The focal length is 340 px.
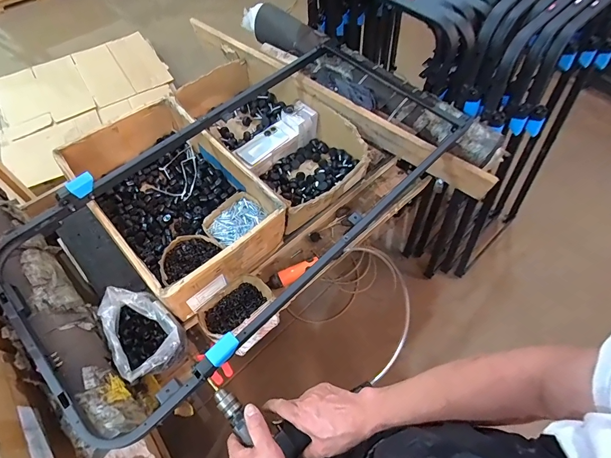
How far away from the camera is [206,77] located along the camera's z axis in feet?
3.623

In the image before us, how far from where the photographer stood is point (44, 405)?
600mm

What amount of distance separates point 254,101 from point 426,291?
1053 millimetres

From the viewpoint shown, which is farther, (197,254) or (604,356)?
(197,254)

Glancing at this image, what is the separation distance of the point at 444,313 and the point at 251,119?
3.582 feet

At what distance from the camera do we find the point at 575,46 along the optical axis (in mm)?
1183

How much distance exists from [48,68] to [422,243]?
8.015 ft

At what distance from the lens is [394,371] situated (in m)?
1.382

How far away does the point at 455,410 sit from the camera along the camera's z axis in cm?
45.5

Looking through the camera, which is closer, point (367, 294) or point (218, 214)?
point (218, 214)

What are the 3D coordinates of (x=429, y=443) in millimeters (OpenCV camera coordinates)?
(126, 222, 367)

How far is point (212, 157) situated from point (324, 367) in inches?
38.02

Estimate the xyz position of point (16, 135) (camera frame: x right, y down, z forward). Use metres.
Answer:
(-1.582, -0.513, 1.750)

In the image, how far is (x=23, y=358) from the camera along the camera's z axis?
1.863 ft

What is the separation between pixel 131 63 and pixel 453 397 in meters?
2.496

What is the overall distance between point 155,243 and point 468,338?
4.026 ft

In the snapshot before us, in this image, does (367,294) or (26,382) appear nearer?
(26,382)

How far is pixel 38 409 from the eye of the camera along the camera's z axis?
0.592 meters

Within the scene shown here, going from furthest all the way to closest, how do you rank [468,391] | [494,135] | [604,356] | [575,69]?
[575,69] → [494,135] → [468,391] → [604,356]

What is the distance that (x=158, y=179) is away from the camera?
980 mm

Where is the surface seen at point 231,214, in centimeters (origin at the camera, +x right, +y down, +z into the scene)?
(-19.7, -3.8, 89.2)

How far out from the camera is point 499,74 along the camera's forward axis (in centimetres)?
99.8

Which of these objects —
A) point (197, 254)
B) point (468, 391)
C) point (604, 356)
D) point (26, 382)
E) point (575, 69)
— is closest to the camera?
point (604, 356)
